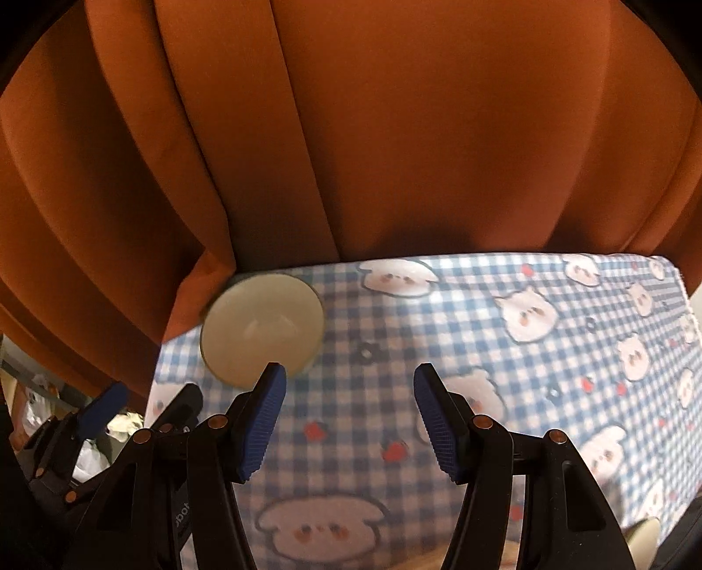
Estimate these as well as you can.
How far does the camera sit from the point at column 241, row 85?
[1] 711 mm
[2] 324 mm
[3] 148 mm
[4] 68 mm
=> 3
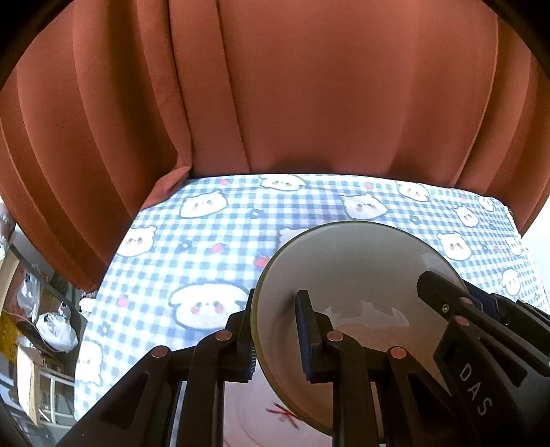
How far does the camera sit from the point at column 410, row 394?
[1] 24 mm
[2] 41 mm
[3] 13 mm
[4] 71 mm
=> 2
